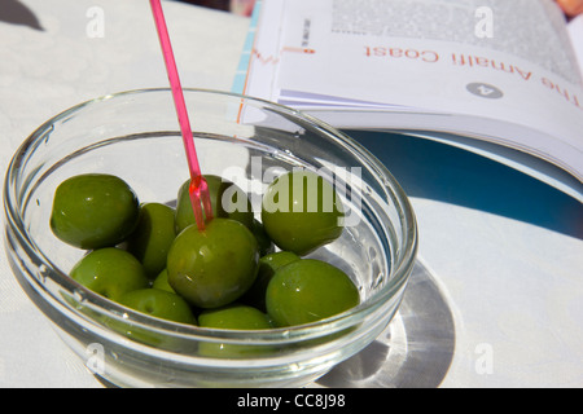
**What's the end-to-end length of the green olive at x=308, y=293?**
Roughly 2.4 centimetres.

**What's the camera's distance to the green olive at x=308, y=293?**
Roughly 26.1 centimetres.

